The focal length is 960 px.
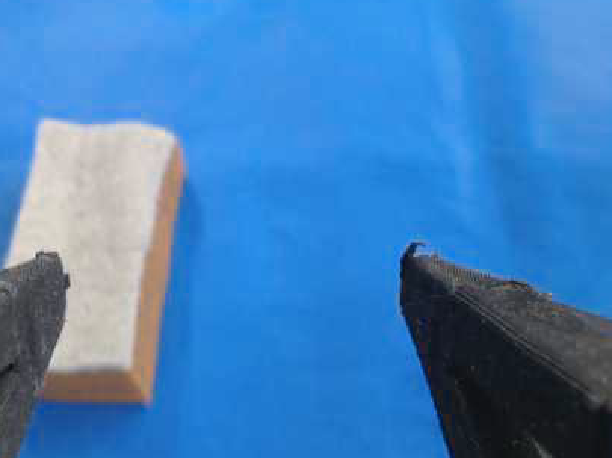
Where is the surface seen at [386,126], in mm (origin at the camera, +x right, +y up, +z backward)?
(33, 42, -400)

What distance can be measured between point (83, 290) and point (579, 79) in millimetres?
221

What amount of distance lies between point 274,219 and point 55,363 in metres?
0.11

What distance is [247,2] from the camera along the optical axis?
0.44 metres

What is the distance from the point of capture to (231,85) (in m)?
0.41

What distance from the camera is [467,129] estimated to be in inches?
15.63

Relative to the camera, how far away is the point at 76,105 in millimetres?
411

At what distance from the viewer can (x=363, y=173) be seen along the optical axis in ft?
1.27

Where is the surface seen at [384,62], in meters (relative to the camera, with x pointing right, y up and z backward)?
(0.033, 0.071, -0.417)

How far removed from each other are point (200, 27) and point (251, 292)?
0.14 metres

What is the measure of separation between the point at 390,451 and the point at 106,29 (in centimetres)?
23.0

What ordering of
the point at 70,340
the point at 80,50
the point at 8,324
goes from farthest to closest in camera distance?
the point at 80,50 > the point at 70,340 > the point at 8,324

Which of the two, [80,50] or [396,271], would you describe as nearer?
[396,271]

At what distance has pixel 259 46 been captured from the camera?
0.42m

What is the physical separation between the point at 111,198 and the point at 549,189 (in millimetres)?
167

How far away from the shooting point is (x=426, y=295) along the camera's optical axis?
0.497ft

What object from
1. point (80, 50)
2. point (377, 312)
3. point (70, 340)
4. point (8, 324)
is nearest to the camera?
point (8, 324)

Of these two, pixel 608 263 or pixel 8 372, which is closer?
pixel 8 372

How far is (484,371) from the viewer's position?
0.416 ft

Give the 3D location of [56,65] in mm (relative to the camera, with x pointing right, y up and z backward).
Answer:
(-111, 73, -423)

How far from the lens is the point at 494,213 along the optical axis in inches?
14.77

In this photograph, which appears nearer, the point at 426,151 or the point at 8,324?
the point at 8,324

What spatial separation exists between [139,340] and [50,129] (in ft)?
0.31
